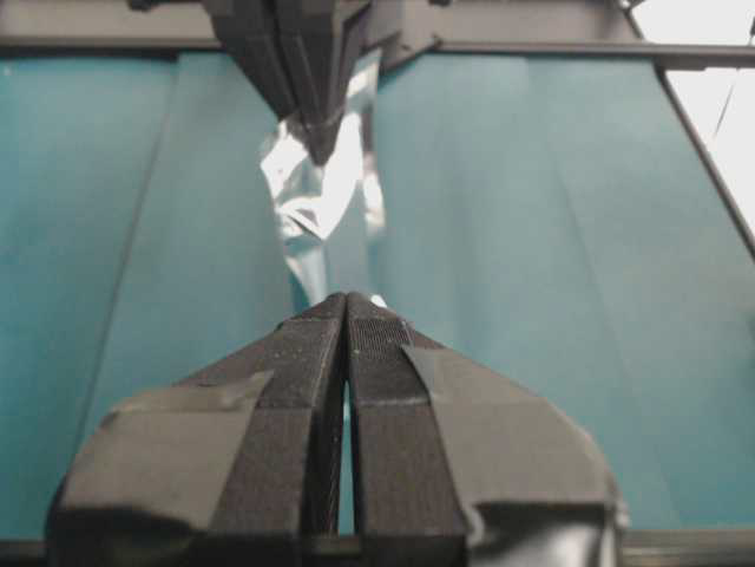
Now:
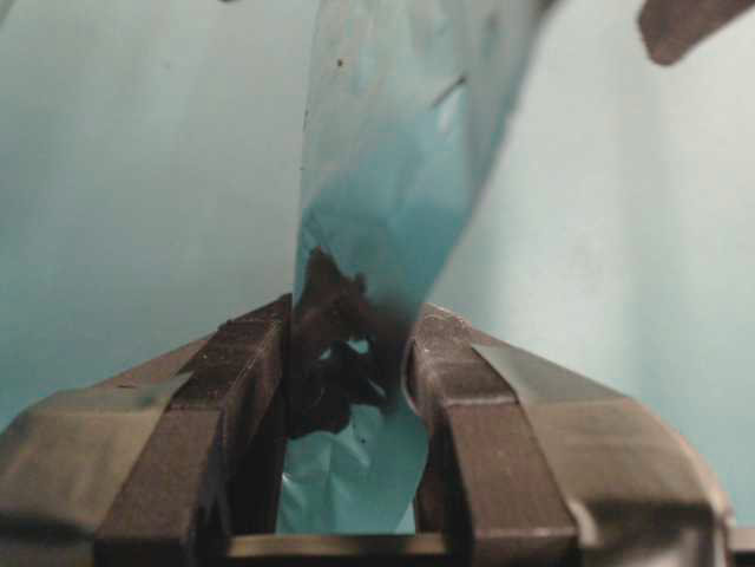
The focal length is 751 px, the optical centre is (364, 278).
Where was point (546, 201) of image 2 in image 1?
[433, 309]
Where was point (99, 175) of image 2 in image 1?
[233, 330]
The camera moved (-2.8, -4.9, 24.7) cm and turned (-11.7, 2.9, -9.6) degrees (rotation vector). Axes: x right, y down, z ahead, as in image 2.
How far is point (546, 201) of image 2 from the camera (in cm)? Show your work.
In image 1: (433, 309)
Lens distortion: small
With the camera's turn undone = (433, 309) rotated by (11.7, -2.9, 9.6) degrees = (402, 163)
Disparity in x = 402 - 546 = -144 px
Pixels from centre = 402 - 364 = 38 px
Depth = (focal length * move right - pixels from centre * move ahead) / disparity = (751 * (-2.8) - 38 * 24.7) / (-144) = (-2102.8 - 938.6) / (-144) = -3041.4 / (-144) = 21.1 cm
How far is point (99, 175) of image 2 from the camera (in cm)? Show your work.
In image 1: (233, 330)
Lens distortion: small
With the camera's turn undone = (233, 330) rotated by (11.7, -2.9, 9.6) degrees = (198, 150)
Disparity in x = 198 - 99 = 99 px
Pixels from centre = 198 - 364 = -166 px
Depth = (focal length * move right - pixels from centre * move ahead) / disparity = (751 * (-2.8) - (-166) * 24.7) / 99 = (-2102.8 - (-4100.2)) / 99 = 1997.4 / 99 = 20.2 cm
